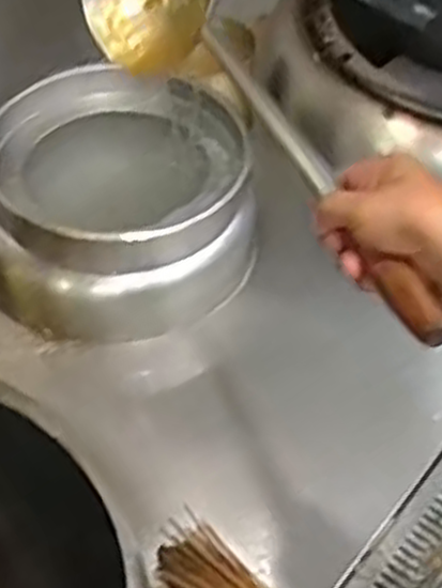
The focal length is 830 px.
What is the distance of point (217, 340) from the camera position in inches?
40.56

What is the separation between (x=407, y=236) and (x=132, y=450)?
2.133 ft

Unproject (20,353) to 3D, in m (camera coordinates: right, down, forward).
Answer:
(-0.245, 0.073, 1.003)

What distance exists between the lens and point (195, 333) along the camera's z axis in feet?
3.383

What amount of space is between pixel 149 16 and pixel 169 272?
298mm

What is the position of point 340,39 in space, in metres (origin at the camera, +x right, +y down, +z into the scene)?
(0.159, -0.339, 1.171)

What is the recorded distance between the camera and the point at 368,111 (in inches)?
45.47

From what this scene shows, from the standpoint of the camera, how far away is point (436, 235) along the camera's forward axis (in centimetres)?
50.4

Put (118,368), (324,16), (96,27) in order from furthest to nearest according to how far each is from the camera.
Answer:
(324,16), (118,368), (96,27)

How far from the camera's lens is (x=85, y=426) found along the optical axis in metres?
1.056

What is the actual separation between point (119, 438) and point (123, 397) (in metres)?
0.055

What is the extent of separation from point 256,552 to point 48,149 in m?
0.538

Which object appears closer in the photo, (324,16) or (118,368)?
(118,368)

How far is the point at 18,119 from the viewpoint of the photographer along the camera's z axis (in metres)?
1.003

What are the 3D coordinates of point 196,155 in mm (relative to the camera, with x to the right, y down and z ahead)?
(-31, -165, 1028)

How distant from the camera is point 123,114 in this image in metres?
1.027

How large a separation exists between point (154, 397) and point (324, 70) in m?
0.508

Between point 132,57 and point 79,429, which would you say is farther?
point 79,429

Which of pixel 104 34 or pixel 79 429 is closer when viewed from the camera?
pixel 104 34

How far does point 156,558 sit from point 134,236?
343 mm

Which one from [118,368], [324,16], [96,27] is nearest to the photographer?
[96,27]

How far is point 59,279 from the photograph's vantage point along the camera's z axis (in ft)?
3.181

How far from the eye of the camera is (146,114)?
102.3 centimetres
